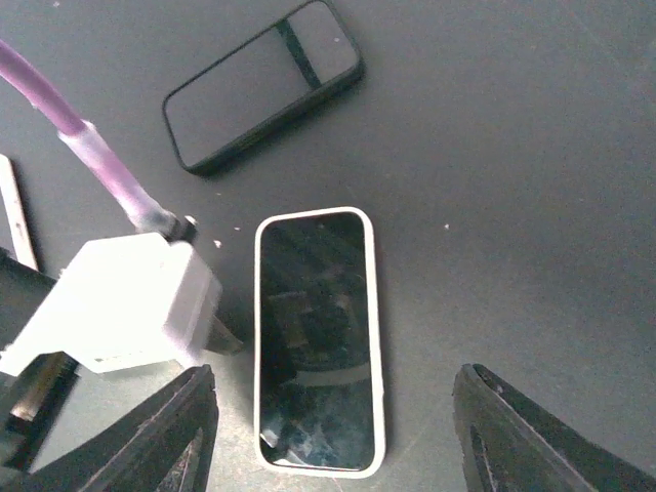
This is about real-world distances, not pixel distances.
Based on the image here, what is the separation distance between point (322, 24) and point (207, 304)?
0.226m

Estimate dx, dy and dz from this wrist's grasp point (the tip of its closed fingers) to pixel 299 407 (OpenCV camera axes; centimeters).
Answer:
(-1.7, 6.1, 14.1)

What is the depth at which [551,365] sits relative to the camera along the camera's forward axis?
204 millimetres

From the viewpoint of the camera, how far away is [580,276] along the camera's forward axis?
8.21 inches

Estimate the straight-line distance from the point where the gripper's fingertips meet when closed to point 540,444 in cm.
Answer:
4.7

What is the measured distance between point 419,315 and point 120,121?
292 millimetres

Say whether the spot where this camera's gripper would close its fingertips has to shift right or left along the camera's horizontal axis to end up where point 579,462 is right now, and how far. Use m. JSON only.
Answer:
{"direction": "right", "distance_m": 0.032}

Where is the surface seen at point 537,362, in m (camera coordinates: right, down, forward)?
(0.111, 0.060, 0.207)

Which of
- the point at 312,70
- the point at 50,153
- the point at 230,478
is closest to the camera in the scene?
the point at 230,478

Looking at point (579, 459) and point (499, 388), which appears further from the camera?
point (499, 388)

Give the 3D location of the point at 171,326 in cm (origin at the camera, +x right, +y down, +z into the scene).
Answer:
(-4.9, 2.5, 12.8)

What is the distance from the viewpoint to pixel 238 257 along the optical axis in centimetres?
27.5

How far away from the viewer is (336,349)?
0.239 metres

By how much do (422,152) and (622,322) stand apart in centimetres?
14.0

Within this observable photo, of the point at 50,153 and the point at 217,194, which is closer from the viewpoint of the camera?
the point at 217,194

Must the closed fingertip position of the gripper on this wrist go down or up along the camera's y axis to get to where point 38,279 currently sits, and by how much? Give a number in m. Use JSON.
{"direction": "up", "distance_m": 0.019}

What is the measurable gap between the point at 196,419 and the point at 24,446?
12.4 centimetres

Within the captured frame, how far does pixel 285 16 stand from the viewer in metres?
0.292

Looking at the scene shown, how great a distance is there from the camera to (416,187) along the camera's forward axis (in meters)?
0.246

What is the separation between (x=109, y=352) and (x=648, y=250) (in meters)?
0.248

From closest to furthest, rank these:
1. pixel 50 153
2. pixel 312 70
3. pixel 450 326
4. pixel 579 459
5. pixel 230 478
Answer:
pixel 579 459, pixel 450 326, pixel 230 478, pixel 312 70, pixel 50 153

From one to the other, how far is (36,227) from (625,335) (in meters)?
0.431

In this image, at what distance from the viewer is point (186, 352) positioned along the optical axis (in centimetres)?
13.5

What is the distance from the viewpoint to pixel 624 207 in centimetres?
20.9

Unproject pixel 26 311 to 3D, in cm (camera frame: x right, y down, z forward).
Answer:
(-12.0, 2.6, 16.0)

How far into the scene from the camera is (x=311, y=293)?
25.3 cm

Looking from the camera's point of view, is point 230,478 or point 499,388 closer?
point 499,388
